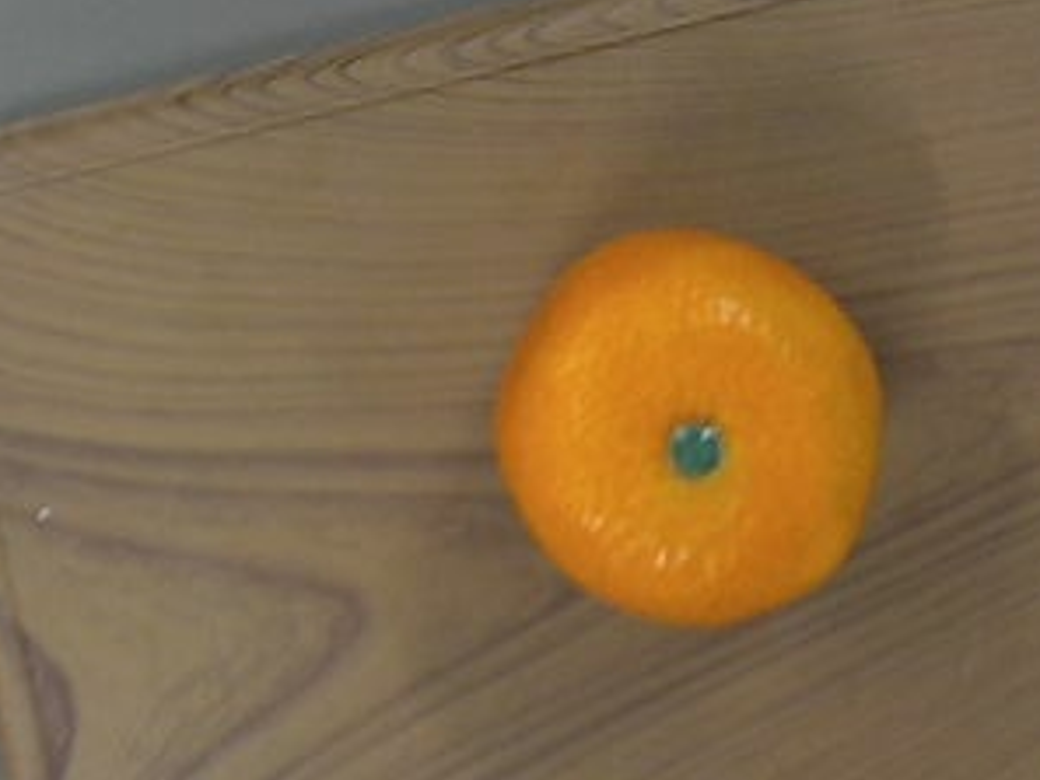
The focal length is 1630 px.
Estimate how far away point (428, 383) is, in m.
0.340
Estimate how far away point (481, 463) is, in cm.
33.9
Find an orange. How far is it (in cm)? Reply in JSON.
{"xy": [691, 393], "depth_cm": 28.4}
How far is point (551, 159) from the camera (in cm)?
33.7
